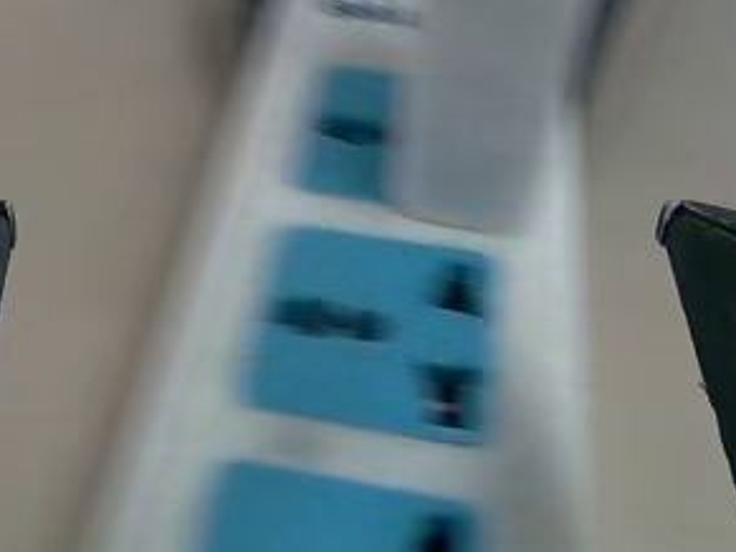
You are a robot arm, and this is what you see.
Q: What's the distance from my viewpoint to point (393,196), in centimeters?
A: Point (393,196) sits about 16.2cm away.
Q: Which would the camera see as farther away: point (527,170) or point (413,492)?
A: Farther: point (527,170)
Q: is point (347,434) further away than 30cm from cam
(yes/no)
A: No.
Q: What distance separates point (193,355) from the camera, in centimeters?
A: Its depth is about 14.3cm.
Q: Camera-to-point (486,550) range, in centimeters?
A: Roughly 12.7cm.
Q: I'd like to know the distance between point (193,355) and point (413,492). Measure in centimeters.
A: Close to 3.6cm.
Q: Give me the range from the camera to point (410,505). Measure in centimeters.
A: About 13.0cm.
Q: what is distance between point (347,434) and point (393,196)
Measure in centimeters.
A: Best guess: 4.3cm.
